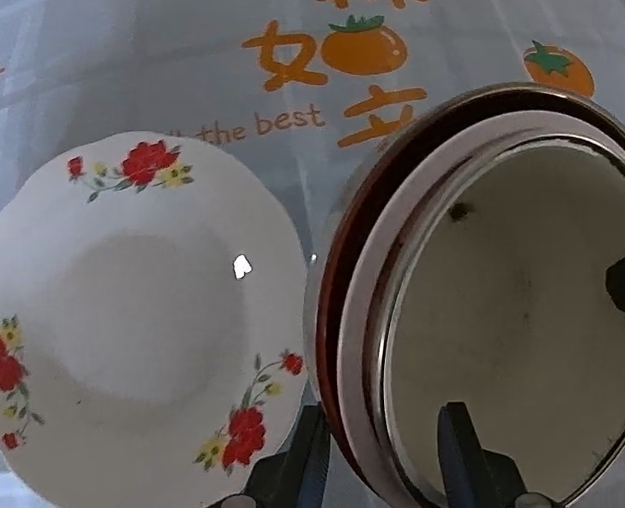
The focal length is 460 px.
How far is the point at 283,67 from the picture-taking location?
27.3cm

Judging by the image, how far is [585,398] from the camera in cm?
13.1

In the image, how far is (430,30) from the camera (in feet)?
0.949

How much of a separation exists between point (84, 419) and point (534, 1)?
16.79 inches

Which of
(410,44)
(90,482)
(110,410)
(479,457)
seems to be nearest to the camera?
(479,457)

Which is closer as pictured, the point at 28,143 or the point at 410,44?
the point at 28,143

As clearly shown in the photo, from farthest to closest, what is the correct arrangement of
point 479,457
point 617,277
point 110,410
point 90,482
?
1. point 110,410
2. point 90,482
3. point 617,277
4. point 479,457

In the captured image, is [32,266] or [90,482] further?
[32,266]

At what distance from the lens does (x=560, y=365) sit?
13.8cm

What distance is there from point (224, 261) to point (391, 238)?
0.135m

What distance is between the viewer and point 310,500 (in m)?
0.087

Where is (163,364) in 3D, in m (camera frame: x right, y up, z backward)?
(-0.073, -0.051, -0.210)

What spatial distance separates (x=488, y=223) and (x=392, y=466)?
0.263 feet

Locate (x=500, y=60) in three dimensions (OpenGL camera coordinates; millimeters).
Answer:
(127, 141, -287)

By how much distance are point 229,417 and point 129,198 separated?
0.115 metres

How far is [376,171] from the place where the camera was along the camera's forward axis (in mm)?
97

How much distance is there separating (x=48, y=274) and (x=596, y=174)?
23.7cm

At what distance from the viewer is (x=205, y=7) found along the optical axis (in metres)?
0.285

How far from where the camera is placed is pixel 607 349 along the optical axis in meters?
0.129

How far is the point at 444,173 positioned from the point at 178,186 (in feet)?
0.495

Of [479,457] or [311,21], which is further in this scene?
[311,21]

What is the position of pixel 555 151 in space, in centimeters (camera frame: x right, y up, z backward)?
(6.1, 2.8, -10.5)

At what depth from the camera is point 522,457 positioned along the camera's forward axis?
13.1cm
